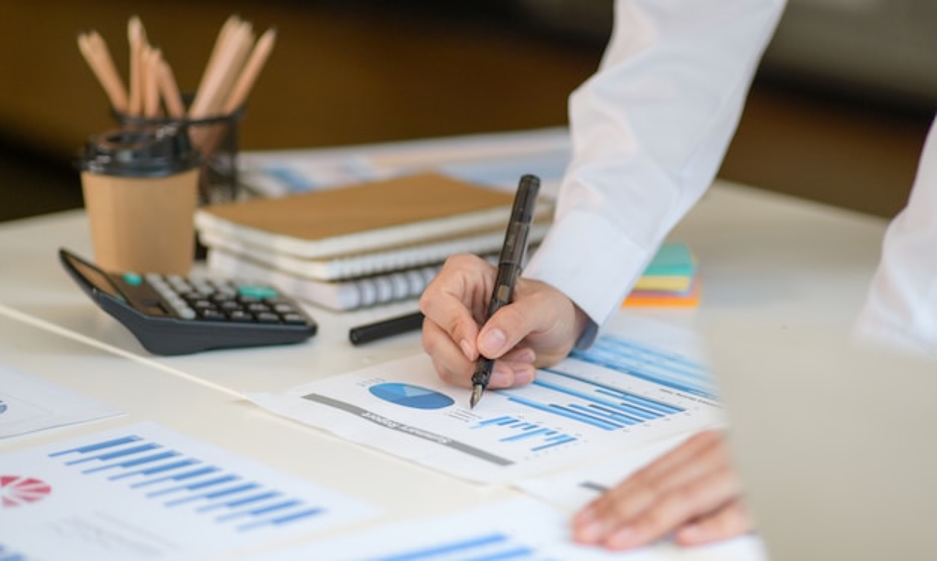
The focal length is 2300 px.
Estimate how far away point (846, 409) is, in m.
0.925
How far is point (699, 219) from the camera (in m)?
1.634
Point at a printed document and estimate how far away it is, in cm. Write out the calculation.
Pixel: (524, 415)
Edges: (255, 401), (713, 397)
Apparent size = √((713 − 255)² + (401 − 397)²) = 458 px
Real size ≈ 24.0 cm
Distance from the camera = focal length × real size / apparent size = 2300 × 24.0 / 458 = 120.5 cm
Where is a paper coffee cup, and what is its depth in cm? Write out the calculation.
Pixel: (141, 199)
Edges: (135, 129), (148, 271)
Apparent size = √((148 − 135)² + (271 − 129)²) = 143 px
Real size ≈ 8.7 cm
Distance from the camera = focal length × real size / apparent size = 2300 × 8.7 / 143 = 139.9 cm
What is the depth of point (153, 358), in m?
1.281
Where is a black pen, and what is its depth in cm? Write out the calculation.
Pixel: (508, 270)
Edges: (472, 407), (532, 177)
Apparent size = √((532 − 472)² + (407 − 177)²) = 238 px
Real size ≈ 13.3 cm
Distance from the camera = focal length × real size / apparent size = 2300 × 13.3 / 238 = 128.5 cm
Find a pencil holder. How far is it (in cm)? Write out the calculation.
Pixel: (210, 147)
Edges: (114, 112), (240, 190)
Apparent size = √((240 − 114)² + (190 − 112)²) = 148 px
Real size ≈ 9.9 cm
Distance from the camera = focal length × real size / apparent size = 2300 × 9.9 / 148 = 153.9 cm
